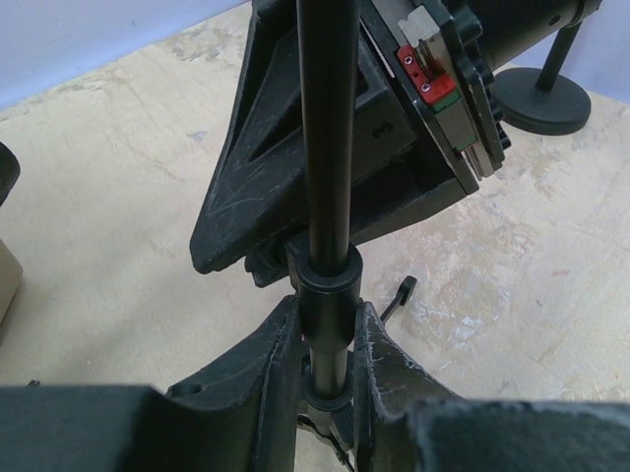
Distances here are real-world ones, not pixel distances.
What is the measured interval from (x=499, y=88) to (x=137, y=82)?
0.39m

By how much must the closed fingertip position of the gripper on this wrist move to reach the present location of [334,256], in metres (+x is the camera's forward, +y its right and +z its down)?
(-0.040, 0.000, -0.020)

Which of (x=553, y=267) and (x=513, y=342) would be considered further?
(x=553, y=267)

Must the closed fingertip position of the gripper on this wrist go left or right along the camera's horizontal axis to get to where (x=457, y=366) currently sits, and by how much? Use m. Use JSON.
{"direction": "right", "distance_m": 0.085}

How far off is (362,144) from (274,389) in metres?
0.06

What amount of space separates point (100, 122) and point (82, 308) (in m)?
0.21

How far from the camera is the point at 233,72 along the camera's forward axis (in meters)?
0.48

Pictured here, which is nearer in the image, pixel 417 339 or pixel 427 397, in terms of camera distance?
pixel 427 397

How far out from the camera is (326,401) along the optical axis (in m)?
0.16

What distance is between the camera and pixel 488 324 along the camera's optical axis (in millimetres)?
276

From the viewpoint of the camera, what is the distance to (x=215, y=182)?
0.14 m

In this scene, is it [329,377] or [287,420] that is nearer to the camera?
[287,420]

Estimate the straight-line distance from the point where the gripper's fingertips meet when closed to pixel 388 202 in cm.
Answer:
4.3

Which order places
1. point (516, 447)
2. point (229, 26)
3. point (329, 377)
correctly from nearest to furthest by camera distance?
1. point (516, 447)
2. point (329, 377)
3. point (229, 26)

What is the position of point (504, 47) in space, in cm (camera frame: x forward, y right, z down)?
(11.8, 5.5, -5.4)

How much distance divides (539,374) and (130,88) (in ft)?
1.52

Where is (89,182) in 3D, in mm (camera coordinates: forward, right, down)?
(370, -188, -45)

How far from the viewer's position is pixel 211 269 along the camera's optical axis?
132 millimetres

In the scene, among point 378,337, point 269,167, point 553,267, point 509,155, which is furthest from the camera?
point 509,155

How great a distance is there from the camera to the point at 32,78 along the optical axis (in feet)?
1.56

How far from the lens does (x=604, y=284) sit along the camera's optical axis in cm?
29.4

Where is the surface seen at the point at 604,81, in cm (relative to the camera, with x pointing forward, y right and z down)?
(46.3, 33.8, -18.1)

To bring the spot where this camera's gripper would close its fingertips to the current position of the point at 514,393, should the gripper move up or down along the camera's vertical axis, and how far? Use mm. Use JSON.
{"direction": "down", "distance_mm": 71}

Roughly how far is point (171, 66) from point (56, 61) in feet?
0.40

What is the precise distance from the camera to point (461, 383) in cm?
25.1

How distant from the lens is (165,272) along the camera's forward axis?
0.31 m
